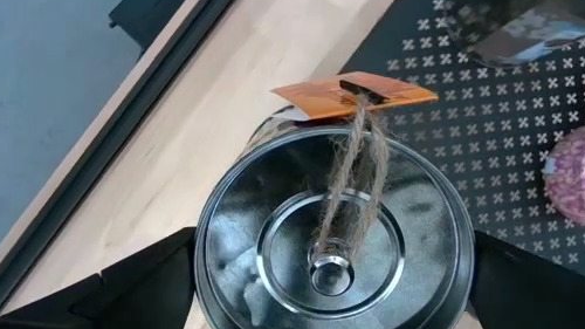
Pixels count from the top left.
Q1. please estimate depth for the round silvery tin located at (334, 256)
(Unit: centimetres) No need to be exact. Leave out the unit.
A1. 9

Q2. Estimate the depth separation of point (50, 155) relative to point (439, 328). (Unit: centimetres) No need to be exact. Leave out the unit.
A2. 108

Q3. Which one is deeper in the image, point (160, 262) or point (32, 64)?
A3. point (32, 64)

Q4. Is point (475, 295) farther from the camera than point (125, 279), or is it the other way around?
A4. point (475, 295)

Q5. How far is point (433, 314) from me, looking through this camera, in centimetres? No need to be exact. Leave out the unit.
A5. 10

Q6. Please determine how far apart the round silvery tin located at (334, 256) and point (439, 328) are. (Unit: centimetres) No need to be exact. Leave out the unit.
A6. 4

